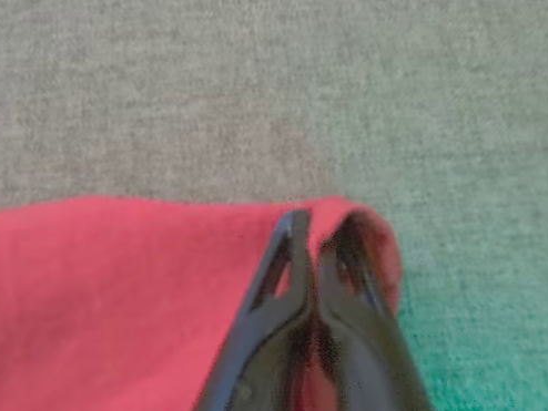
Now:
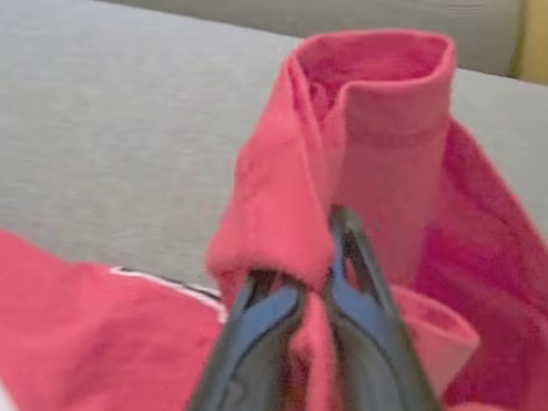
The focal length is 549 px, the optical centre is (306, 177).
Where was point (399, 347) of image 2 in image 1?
on the gripper
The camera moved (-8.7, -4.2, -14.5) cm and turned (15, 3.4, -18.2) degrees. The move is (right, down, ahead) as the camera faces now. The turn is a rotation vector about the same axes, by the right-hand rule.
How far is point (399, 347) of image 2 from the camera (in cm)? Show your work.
In image 1: it moves with the camera, so can't triangulate
Estimated depth ≈ 7.3 cm
